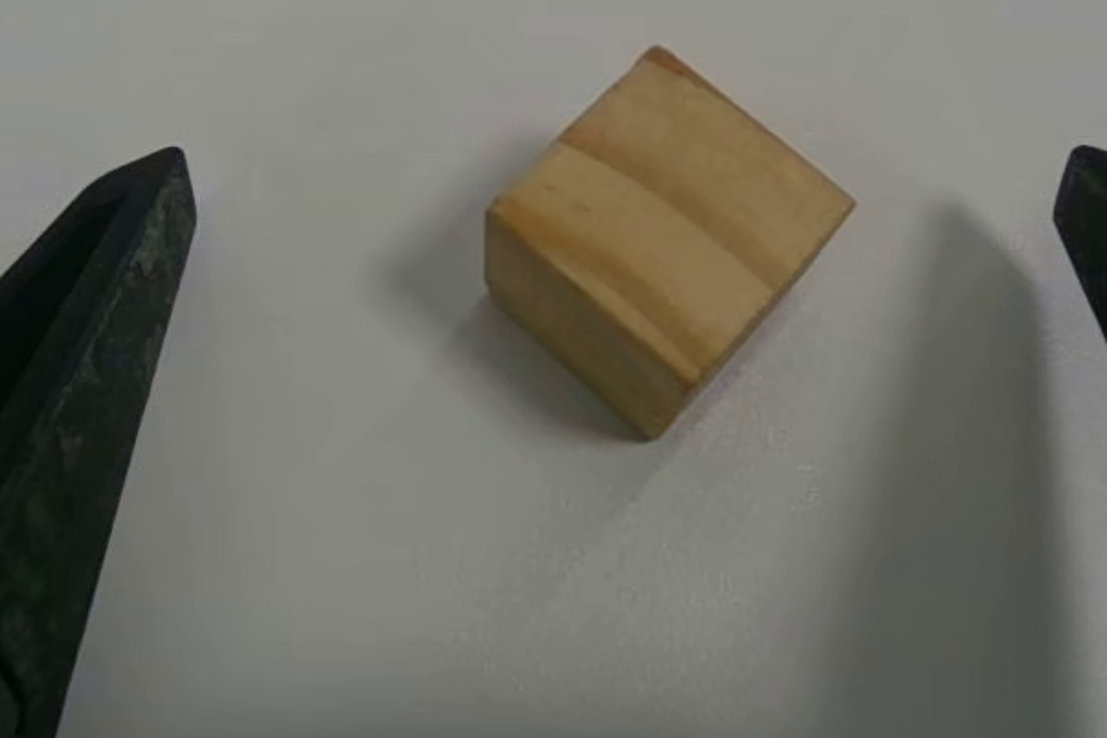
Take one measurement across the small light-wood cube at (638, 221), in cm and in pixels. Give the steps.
Physical size ≈ 2.5 cm
Opposite edges: (552, 146), (755, 323)
Apparent size = √((755 - 552)² + (323 - 146)²) = 269 px
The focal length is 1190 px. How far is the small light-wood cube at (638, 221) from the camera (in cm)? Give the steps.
Distance from the camera = focal length × physical size / apparent size = 1190 × 2.5 / 269 = 11.1 cm
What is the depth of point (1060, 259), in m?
0.138
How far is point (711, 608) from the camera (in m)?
0.122
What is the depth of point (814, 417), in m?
0.130
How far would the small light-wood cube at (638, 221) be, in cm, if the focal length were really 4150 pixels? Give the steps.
Distance from the camera = focal length × physical size / apparent size = 4150 × 2.5 / 269 = 38.6 cm
